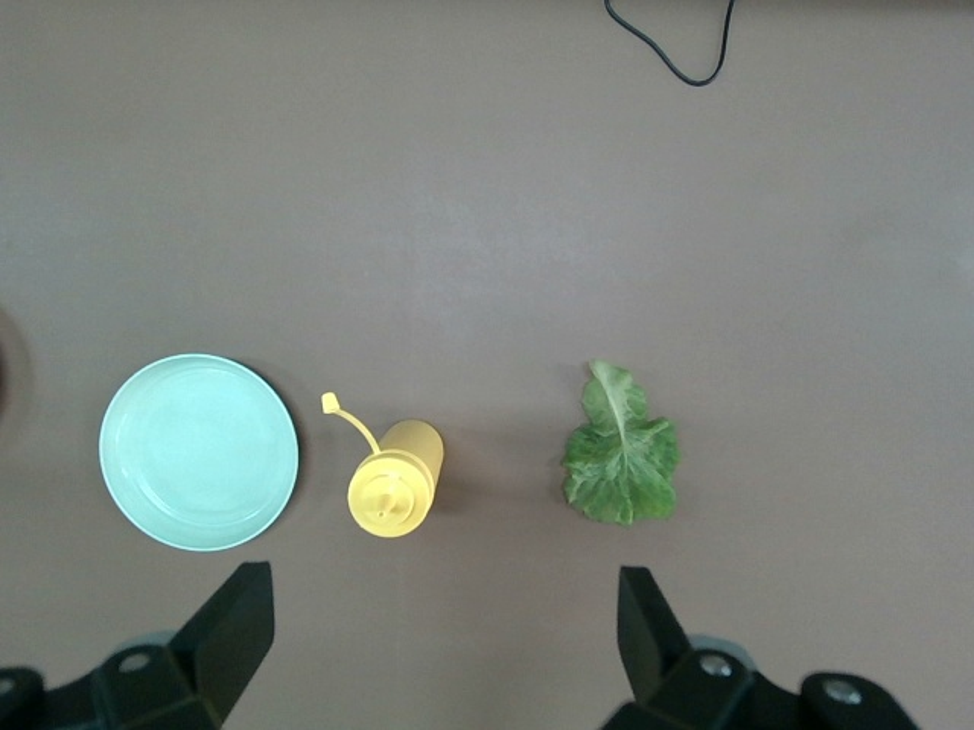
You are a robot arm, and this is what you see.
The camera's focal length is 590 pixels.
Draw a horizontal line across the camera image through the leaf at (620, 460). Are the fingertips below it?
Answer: Yes.
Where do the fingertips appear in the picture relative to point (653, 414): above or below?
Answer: In the picture, the fingertips are below point (653, 414).
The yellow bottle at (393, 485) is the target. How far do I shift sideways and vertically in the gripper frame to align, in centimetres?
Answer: Aligning the claw with the yellow bottle at (393, 485) in the gripper's own frame takes 5.8 cm left and 5.8 cm down.
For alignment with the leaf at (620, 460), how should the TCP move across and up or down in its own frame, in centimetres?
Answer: To center the leaf at (620, 460) on the tool axis, the gripper moves 14.2 cm right and 8.0 cm down.
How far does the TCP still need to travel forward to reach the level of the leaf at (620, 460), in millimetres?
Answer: The forward offset of the leaf at (620, 460) from the gripper's fingertips along the tool axis is 410 mm.
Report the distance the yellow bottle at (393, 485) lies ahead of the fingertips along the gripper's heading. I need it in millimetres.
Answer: The fingertips would come level with the yellow bottle at (393, 485) after a forward move of 264 mm.
